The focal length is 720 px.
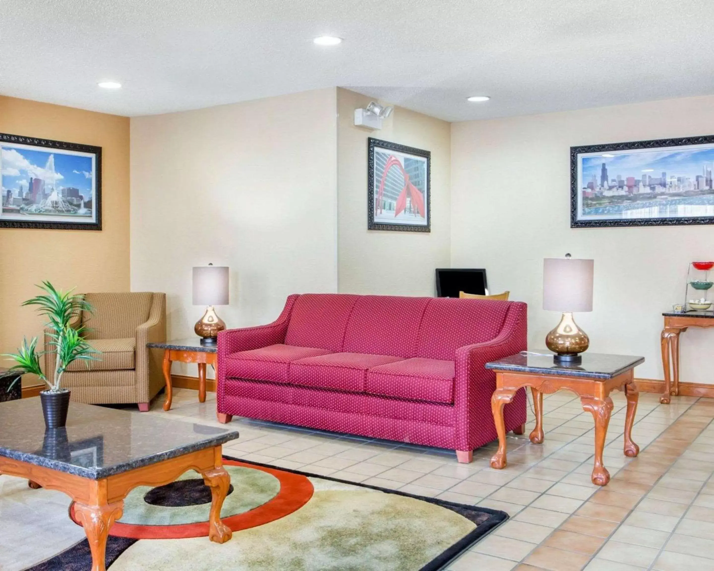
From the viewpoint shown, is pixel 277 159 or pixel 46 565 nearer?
pixel 46 565

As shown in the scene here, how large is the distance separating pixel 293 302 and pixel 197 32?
219 centimetres

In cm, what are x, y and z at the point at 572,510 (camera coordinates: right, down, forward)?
(100, 104, 335)

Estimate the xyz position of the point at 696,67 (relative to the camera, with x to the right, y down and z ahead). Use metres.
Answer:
(2.40, -1.55, 5.12)

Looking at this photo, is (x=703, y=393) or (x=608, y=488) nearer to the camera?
(x=608, y=488)

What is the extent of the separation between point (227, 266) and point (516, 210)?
9.19ft

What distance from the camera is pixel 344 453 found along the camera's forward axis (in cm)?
434

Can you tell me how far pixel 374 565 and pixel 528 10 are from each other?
9.64 ft

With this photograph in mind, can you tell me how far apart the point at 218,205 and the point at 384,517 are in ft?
12.7

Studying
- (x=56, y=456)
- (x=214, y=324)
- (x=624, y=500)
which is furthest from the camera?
(x=214, y=324)

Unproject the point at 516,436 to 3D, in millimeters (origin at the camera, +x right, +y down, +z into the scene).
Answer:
(1040, 989, 4730)

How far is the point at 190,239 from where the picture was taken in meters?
6.59

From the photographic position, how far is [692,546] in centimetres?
292

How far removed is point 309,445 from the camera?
454cm

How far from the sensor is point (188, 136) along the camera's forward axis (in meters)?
6.56

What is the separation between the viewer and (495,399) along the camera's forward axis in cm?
402

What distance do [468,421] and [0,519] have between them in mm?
2405

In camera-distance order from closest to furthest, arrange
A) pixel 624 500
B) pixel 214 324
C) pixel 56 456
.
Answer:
pixel 56 456
pixel 624 500
pixel 214 324

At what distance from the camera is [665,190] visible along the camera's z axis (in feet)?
20.5

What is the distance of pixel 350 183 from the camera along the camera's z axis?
587cm

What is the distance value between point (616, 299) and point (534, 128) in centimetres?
177

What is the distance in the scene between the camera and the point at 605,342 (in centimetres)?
653
